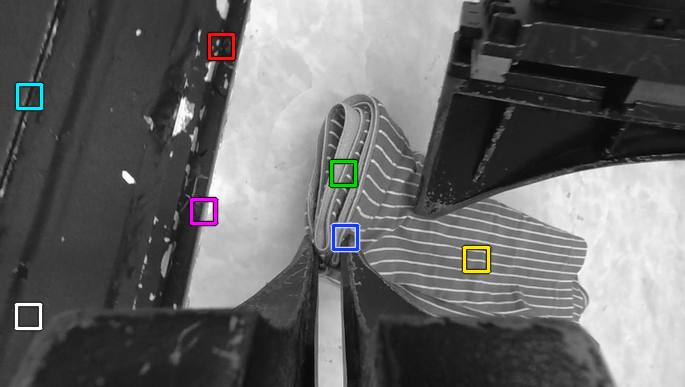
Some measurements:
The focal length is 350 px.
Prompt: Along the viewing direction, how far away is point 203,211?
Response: about 16.3 cm

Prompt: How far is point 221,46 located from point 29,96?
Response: about 8.0 cm

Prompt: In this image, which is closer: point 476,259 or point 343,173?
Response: point 343,173

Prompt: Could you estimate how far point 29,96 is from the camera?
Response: about 13.1 cm

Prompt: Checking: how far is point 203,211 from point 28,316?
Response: about 7.3 cm

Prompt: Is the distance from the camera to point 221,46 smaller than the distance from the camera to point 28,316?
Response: no

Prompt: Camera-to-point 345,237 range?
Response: about 14.1 cm

